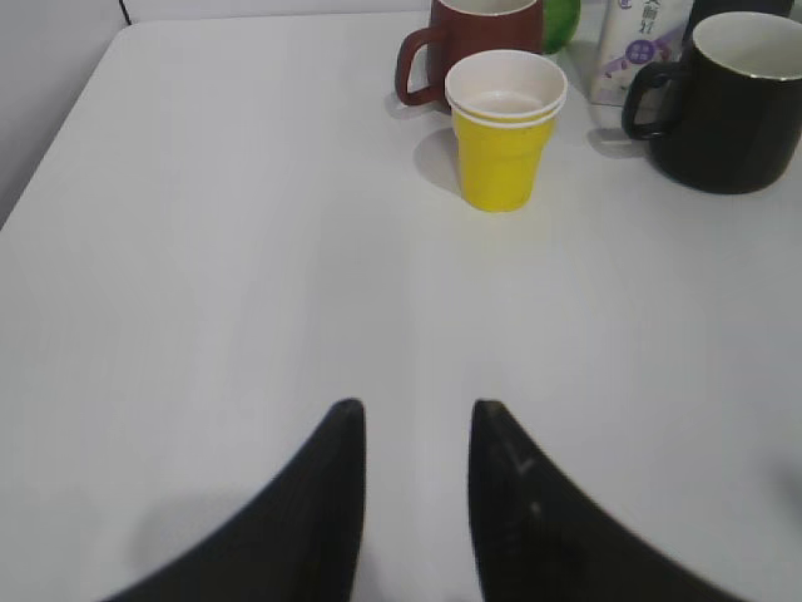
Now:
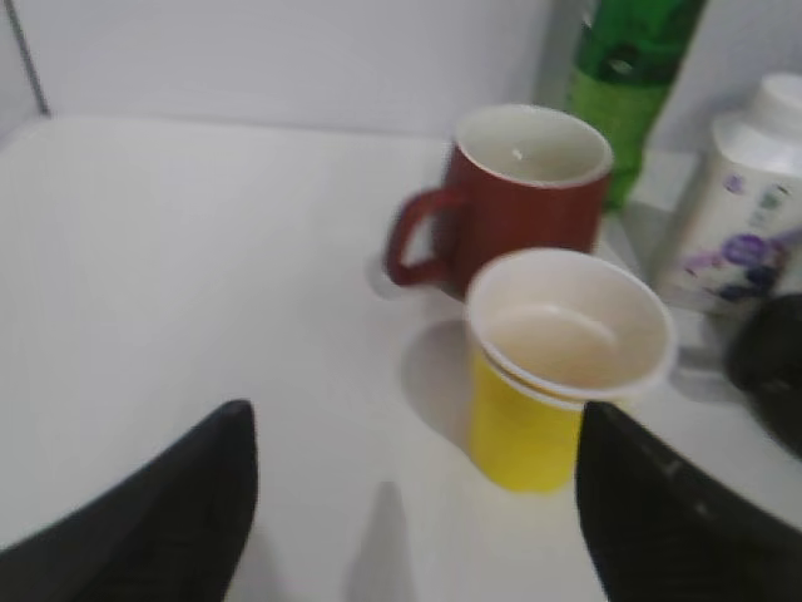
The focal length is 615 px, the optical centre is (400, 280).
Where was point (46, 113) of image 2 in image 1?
[130, 23]
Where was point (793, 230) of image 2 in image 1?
[670, 31]
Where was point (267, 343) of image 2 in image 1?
[322, 150]
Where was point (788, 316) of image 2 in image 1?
[651, 77]
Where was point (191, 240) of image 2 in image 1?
[258, 97]
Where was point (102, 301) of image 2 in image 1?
[209, 137]
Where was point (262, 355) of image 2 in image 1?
[320, 157]
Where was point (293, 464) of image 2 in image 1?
[350, 208]
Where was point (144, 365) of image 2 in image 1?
[246, 168]
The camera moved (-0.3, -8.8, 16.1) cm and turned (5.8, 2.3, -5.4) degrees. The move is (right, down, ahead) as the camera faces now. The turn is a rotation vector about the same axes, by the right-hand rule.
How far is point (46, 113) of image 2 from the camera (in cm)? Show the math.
In image 1: (130, 23)
Lens distortion: small
Corrected for the turn = (130, 23) rotated by (-5.8, -2.3, 5.4) degrees = (133, 65)
Disparity in x = 133 − 46 = 87 px
Pixels from centre = 133 − 400 = -267 px
Depth = (focal length × move right − pixels from centre × move ahead) / disparity = (615 × (-0.3) − (-267) × 16.1) / 87 = (-184.5 − (-4298.7)) / 87 = 4114.2 / 87 = 47.3 cm
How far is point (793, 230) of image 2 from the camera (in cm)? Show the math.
In image 1: (670, 31)
Lens distortion: small
Corrected for the turn = (670, 31) rotated by (-5.8, -2.3, 5.4) degrees = (651, 128)
Disparity in x = 651 − 793 = -142 px
Pixels from centre = 651 − 400 = 251 px
Depth = (focal length × move right − pixels from centre × move ahead) / disparity = (615 × (-0.3) − 251 × 16.1) / (-142) = (-184.5 − 4041.1) / (-142) = -4225.6 / (-142) = 29.8 cm
